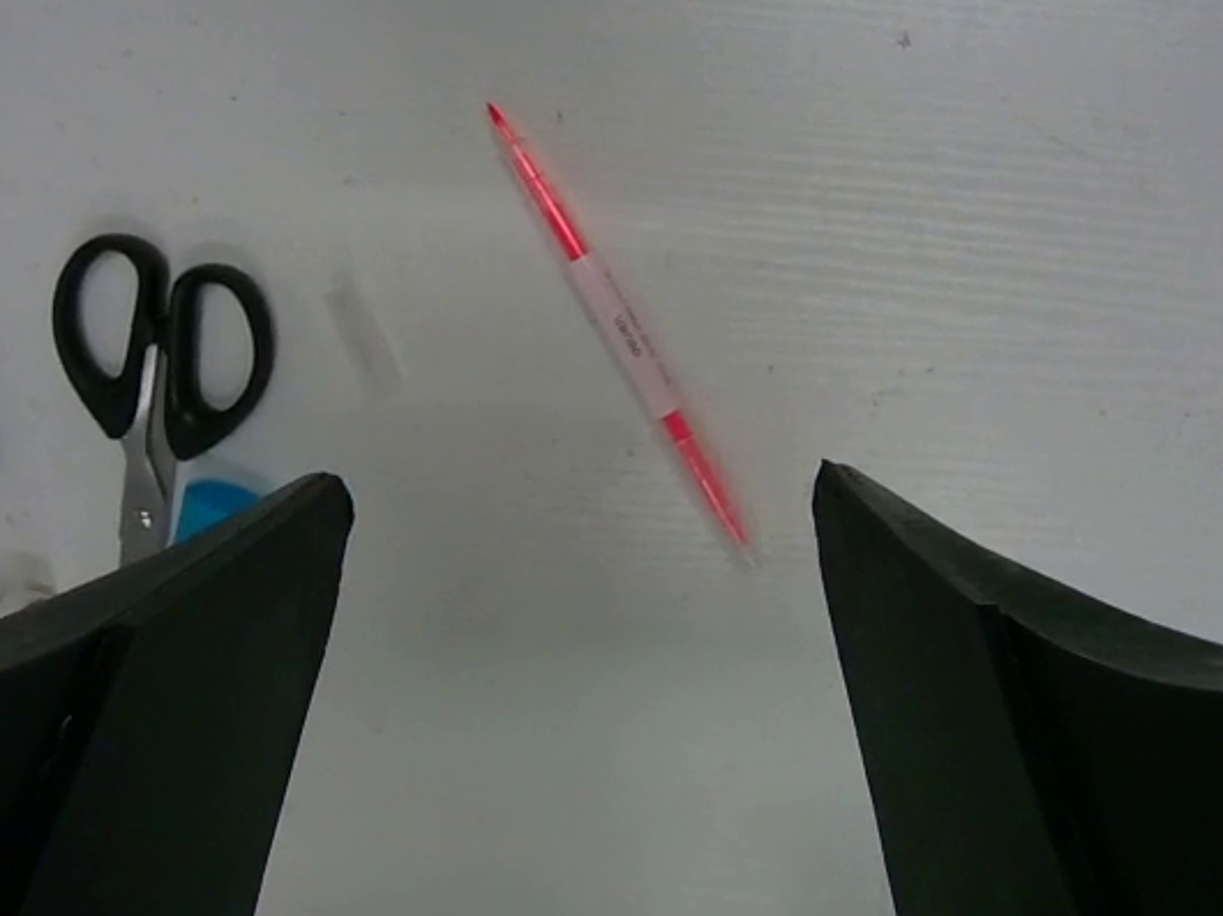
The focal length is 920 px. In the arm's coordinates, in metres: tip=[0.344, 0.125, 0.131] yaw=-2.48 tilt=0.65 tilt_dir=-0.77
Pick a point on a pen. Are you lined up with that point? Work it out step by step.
Pen: pixel (619, 328)
Where the gripper would land if lowered vertically: (635, 353)
Gap right in the image ~ -0.004 m
Gap up in the image ~ 0.007 m
Image right, in the arm's axes = (cos(yaw), sin(yaw)) = (cos(-2.48), sin(-2.48)) = (-0.789, -0.614)
Image up, in the arm's axes = (-sin(yaw), cos(yaw)) = (0.614, -0.789)
Move = gap right * image right + gap up * image up = -0.004 * (-0.789, -0.614) + 0.007 * (0.614, -0.789) = (0.007, -0.003) m
Goal = tip + move = (0.344, 0.125) + (0.007, -0.003) = (0.351, 0.122) m
Length of the move = sqrt(0.007**2 + (-0.003)**2) = 0.008 m
Lined up (within 0.02 m)? 0.008 < 0.02, so yes
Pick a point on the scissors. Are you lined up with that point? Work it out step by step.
Scissors: pixel (153, 404)
Where the gripper would land if lowered vertically: (635, 353)
Gap right in the image ~ -0.141 m
Gap up in the image ~ -0.015 m
Image right, in the arm's axes = (cos(yaw), sin(yaw)) = (cos(-2.48), sin(-2.48)) = (-0.789, -0.614)
Image up, in the arm's axes = (-sin(yaw), cos(yaw)) = (0.614, -0.789)
Move = gap right * image right + gap up * image up = -0.141 * (-0.789, -0.614) + (-0.015) * (0.614, -0.789) = (0.102, 0.098) m
Goal = tip + move = (0.344, 0.125) + (0.102, 0.098) = (0.446, 0.223) m
Length of the move = sqrt(0.102**2 + 0.098**2) = 0.141 m
Lined up (within 0.02 m)? 0.141 >= 0.02, so no
